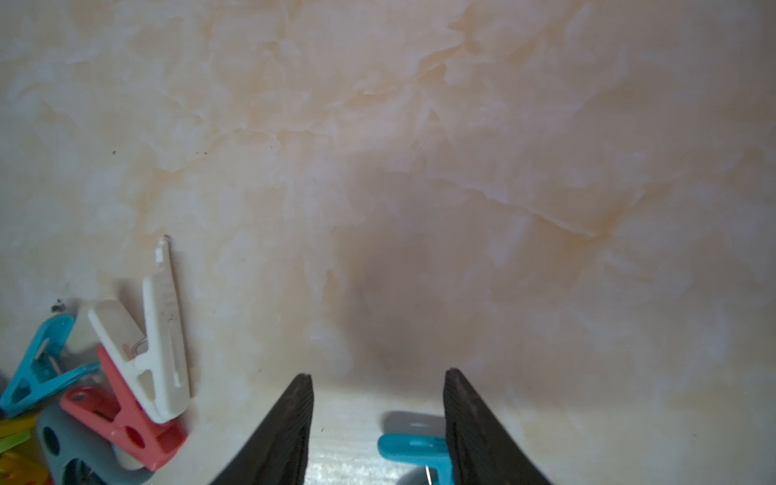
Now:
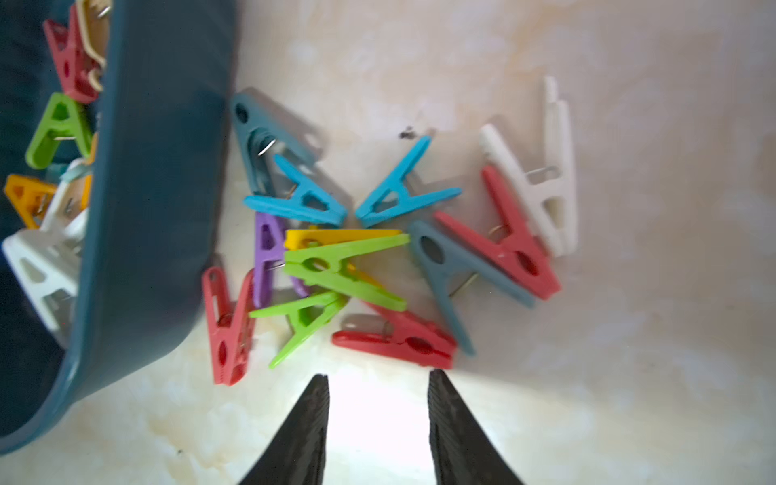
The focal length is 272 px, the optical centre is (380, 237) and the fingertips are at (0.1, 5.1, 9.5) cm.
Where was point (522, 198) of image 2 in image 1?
[122, 375]
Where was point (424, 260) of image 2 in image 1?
[46, 452]
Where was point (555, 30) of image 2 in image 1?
[169, 193]
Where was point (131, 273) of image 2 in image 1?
out of view
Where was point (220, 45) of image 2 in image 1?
out of view
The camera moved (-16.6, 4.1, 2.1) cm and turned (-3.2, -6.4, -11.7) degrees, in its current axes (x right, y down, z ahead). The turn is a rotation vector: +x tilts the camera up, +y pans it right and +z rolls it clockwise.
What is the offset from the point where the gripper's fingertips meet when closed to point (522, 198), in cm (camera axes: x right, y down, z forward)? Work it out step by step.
Same point in image 1: (122, 375)
Lens distortion: small
Corrected for the turn = (122, 375) rotated by (3.2, 6.4, 11.7) degrees = (161, 299)
Parallax in x = 161 - 522 = -361 px
Pixels from centre = 161 - 380 = -219 px
Depth = (focal length * move right - pixels from centre * move ahead) / parallax = (272 * (-16.6) - (-219) * 2.1) / (-361) = (-4515.2 - (-459.9)) / (-361) = -4055.3 / (-361) = 11.2 cm
Right of the camera = (x - centre x) * depth / focal length = (522 - 380) * 11.2 / 272 = 5.8 cm
Down from the camera = (y - centre y) * depth / focal length = (198 - 237) * 11.2 / 272 = -1.6 cm
Offset = (right, down, depth) - fingertips = (5.8, -1.6, 11.2) - (0.1, 5.1, 9.5) = (5.7, -6.7, 1.7) cm
Would closing now pinch that exact spot? no
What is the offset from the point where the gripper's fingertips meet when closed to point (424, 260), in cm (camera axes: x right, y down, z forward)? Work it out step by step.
Same point in image 1: (46, 452)
Lens distortion: small
Corrected for the turn = (46, 452) rotated by (3.2, 6.4, 11.7) degrees = (94, 347)
Parallax in x = 94 - 424 = -330 px
Pixels from centre = 94 - 380 = -286 px
Depth = (focal length * move right - pixels from centre * move ahead) / parallax = (272 * (-16.6) - (-286) * 2.1) / (-330) = (-4515.2 - (-600.6)) / (-330) = -3914.6 / (-330) = 11.9 cm
Right of the camera = (x - centre x) * depth / focal length = (424 - 380) * 11.9 / 272 = 1.9 cm
Down from the camera = (y - centre y) * depth / focal length = (260 - 237) * 11.9 / 272 = 1.0 cm
Offset = (right, down, depth) - fingertips = (1.9, 1.0, 11.9) - (0.1, 5.1, 9.5) = (1.8, -4.1, 2.4) cm
Would closing now pinch that exact spot? no
